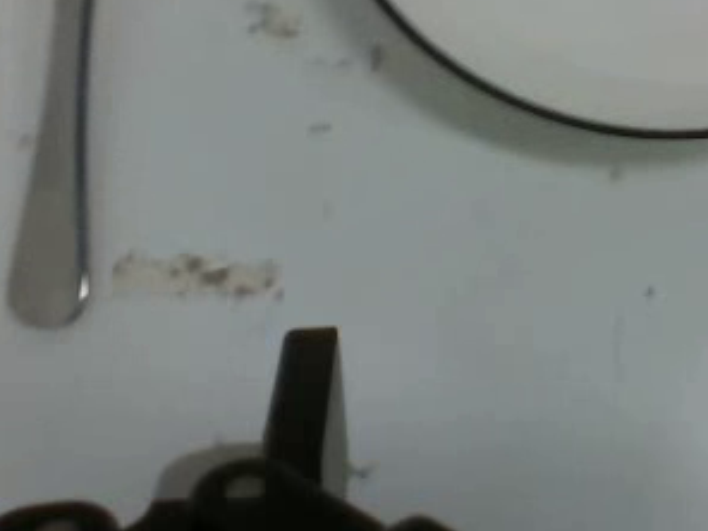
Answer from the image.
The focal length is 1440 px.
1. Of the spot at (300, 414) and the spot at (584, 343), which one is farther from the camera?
the spot at (584, 343)
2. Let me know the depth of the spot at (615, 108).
352 mm
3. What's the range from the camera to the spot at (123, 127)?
391 mm
